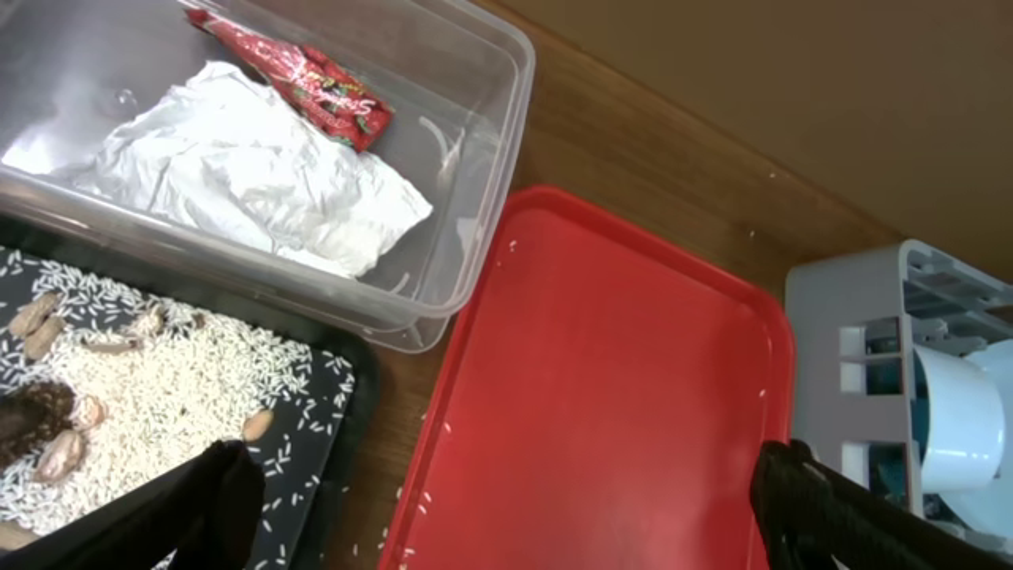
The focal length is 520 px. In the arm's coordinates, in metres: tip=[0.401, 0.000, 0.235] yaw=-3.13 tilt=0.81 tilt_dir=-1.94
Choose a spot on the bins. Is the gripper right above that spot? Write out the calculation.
Bins: pixel (474, 95)
Where the gripper would land: (360, 442)
Offset right in the picture: about 0.056 m
Offset up in the picture: about 0.239 m
Picture right, in the arm's axes = (cos(yaw), sin(yaw)) = (cos(-3.13), sin(-3.13)) = (-1.000, -0.012)
Picture up, in the arm's axes = (-sin(yaw), cos(yaw)) = (0.012, -1.000)
Move = offset right * picture right + offset up * picture up = 0.056 * (-1.000, -0.012) + 0.239 * (0.012, -1.000) = (-0.053, -0.240) m
Target = tip + move = (0.401, 0.000) + (-0.053, -0.240) = (0.348, -0.240) m
Length of the move = sqrt((-0.053)^2 + (-0.240)^2) = 0.246 m
Lined up (within 0.02 m)? 0.246 >= 0.02, so no
